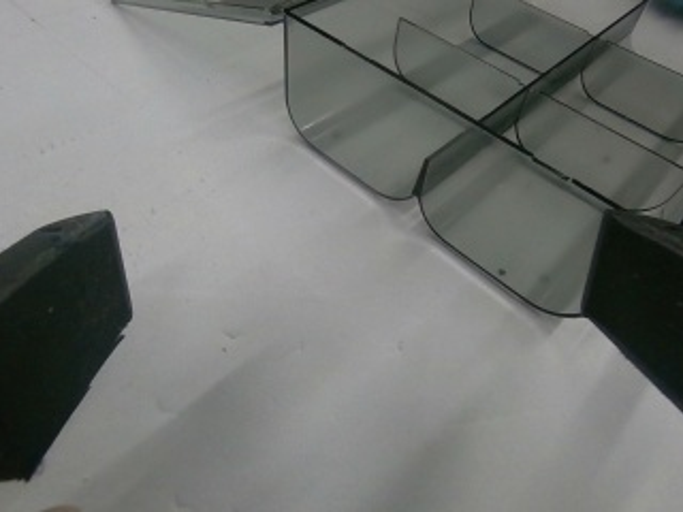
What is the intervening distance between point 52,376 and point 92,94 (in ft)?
0.496

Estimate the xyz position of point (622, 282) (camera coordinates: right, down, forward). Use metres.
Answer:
(0.041, 0.004, 0.067)

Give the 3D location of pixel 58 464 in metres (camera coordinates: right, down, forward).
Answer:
(-0.061, 0.045, 0.098)

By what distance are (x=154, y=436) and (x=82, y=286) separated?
0.182ft

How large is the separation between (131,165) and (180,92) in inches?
1.73

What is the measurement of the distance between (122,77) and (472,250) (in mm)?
151

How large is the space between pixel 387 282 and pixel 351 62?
6.4 centimetres

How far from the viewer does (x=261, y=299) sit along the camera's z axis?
12.9cm

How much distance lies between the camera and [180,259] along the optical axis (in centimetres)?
13.3

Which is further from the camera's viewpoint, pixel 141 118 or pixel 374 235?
pixel 141 118

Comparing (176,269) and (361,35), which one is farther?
(361,35)

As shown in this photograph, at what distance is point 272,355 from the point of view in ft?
0.391

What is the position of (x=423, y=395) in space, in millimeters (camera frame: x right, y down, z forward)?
(21, 35, 118)

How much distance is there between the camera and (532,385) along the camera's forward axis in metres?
0.123

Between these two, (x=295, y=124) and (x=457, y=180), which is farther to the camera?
(x=295, y=124)

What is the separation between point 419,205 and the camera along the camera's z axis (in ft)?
0.481

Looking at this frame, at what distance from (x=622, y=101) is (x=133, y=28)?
223 millimetres

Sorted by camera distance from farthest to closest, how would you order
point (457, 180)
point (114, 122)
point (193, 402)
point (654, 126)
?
point (654, 126) → point (114, 122) → point (457, 180) → point (193, 402)

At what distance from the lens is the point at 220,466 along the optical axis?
0.334 ft

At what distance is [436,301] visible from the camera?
0.135 m

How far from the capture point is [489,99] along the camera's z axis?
0.201 m

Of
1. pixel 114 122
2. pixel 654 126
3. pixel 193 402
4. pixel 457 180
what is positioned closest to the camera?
pixel 193 402

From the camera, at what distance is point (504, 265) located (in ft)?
0.451
